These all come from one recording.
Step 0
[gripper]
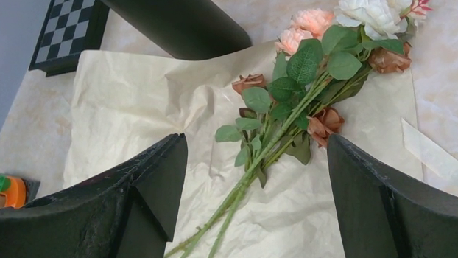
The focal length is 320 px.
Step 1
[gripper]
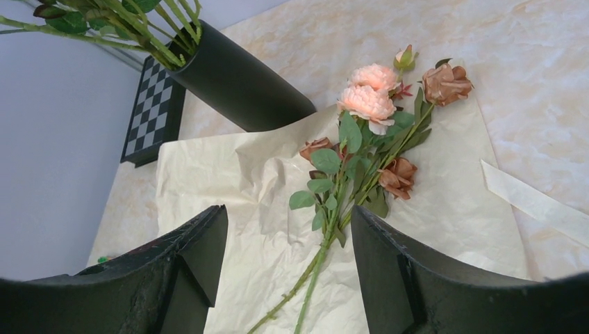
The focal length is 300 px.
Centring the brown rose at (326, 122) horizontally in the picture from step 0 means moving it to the left.
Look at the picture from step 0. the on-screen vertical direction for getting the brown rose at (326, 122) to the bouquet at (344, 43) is up
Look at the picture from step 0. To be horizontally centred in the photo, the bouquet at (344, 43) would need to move left.
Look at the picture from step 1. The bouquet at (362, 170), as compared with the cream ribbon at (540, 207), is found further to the left in the image.
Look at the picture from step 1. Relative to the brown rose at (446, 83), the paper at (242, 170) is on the left in the image.
